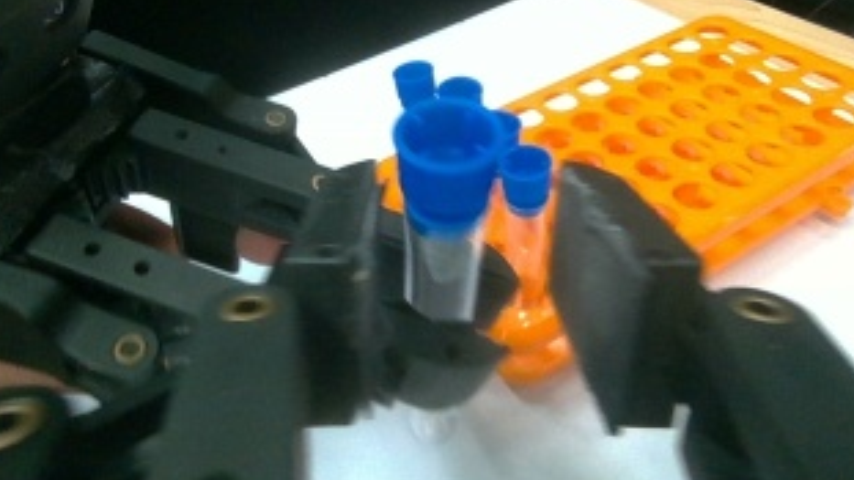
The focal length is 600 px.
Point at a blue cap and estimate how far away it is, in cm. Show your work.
Pixel: (523, 168)
Endpoints: (525, 146), (525, 215)
Span in the image = 215 - 146 = 69 px
True span ≈ 2.1 cm
Depth = focal length × true span / span in the image = 600 × 2.1 / 69 = 18.3 cm
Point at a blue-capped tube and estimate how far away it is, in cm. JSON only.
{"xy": [443, 259], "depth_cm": 11.1}
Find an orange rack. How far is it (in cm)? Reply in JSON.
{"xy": [737, 124], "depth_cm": 28.4}
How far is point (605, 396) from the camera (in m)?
0.083
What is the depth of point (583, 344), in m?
0.088
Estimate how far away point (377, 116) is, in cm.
41.4
